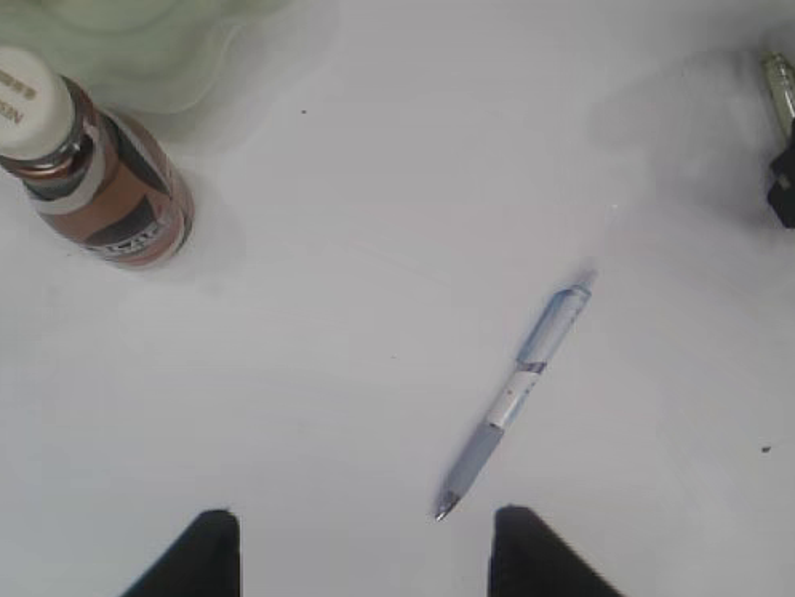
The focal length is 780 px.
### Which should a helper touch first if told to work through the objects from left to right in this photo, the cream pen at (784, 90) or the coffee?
the coffee

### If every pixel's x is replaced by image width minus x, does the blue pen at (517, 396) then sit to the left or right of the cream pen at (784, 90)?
right

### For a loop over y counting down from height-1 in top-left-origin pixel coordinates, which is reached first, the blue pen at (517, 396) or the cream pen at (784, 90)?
the blue pen

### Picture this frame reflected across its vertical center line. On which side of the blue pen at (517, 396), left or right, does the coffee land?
right

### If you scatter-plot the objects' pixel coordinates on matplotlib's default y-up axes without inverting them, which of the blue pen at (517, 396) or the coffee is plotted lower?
the coffee

